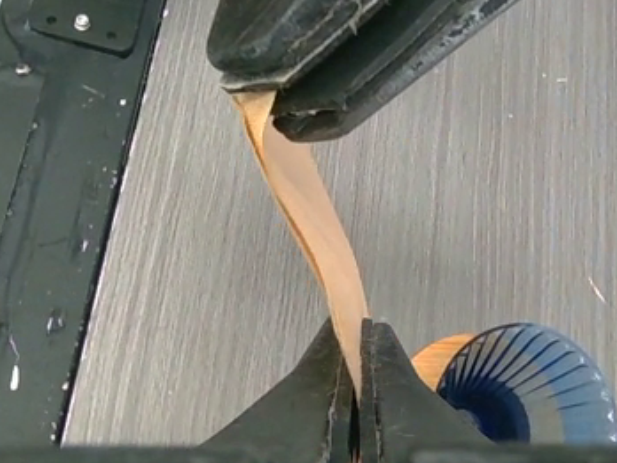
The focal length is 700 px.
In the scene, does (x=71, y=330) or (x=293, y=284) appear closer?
(x=71, y=330)

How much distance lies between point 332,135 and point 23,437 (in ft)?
1.268

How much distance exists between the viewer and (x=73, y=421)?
1.431 ft

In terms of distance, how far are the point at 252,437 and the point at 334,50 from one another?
0.057 m

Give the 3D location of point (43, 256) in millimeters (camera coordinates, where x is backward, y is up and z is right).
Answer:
(-458, -16, -168)

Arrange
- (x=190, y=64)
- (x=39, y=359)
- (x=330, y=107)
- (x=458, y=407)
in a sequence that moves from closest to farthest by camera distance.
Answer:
(x=330, y=107), (x=458, y=407), (x=39, y=359), (x=190, y=64)

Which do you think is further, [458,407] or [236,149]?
[236,149]

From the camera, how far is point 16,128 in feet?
1.560

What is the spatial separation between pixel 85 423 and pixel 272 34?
39.2 cm

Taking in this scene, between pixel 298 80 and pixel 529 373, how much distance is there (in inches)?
10.50

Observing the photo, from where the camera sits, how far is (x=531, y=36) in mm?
597

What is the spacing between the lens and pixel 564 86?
0.591m

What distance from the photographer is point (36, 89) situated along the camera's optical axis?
485mm

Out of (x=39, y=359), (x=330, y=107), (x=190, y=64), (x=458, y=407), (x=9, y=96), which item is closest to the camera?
(x=330, y=107)

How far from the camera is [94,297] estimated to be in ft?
1.514

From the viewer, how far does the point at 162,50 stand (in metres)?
0.516

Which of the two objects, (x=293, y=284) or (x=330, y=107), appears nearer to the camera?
(x=330, y=107)

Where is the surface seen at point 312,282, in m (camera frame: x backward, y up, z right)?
(-0.494, -0.037, 0.004)

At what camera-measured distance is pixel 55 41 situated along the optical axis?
1.634ft

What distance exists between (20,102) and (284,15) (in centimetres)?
43.0

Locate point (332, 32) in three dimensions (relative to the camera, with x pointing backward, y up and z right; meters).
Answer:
(-0.099, 0.028, 0.004)

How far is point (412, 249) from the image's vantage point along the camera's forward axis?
1.696ft

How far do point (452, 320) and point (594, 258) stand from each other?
141 mm
